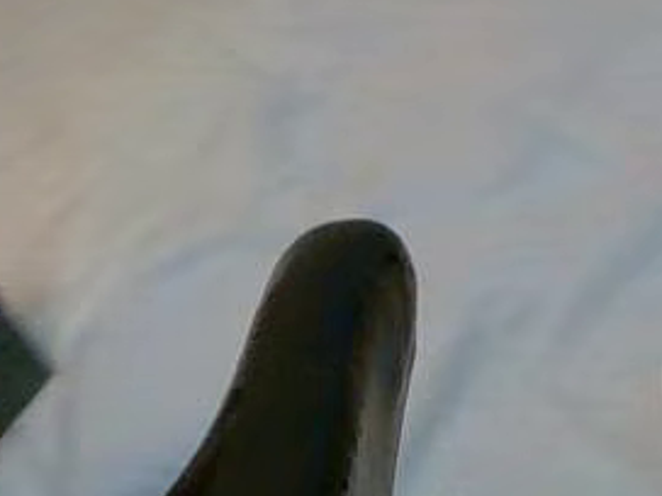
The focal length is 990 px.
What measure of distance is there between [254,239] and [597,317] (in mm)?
139

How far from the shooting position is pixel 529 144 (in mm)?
379

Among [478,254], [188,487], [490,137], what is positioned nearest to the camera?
[188,487]

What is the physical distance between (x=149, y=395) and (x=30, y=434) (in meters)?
0.04

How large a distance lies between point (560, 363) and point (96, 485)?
147 millimetres

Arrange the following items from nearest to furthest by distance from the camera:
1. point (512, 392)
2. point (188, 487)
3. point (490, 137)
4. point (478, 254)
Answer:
point (188, 487), point (512, 392), point (478, 254), point (490, 137)

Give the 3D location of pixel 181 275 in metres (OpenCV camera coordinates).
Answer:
(-0.054, 0.010, 0.372)

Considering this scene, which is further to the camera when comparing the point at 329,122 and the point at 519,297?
the point at 329,122

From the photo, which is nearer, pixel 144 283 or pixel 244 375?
pixel 244 375

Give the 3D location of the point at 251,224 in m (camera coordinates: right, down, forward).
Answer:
(-0.030, -0.009, 0.385)

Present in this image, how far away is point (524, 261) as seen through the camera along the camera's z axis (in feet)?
1.07

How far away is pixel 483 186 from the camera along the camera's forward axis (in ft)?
1.20

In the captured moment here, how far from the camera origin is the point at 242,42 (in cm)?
52.7

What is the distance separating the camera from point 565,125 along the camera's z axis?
383mm

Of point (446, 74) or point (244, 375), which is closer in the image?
point (244, 375)

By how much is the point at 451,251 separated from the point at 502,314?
0.129ft

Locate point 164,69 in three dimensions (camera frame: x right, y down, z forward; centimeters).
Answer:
(-8.5, -9.3, 52.3)

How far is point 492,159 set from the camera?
37.9 centimetres

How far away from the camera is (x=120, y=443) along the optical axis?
320 mm

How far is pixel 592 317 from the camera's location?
0.30 meters

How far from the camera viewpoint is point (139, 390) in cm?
33.3

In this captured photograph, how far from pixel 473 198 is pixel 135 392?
136 millimetres

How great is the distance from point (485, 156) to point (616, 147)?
5.2cm
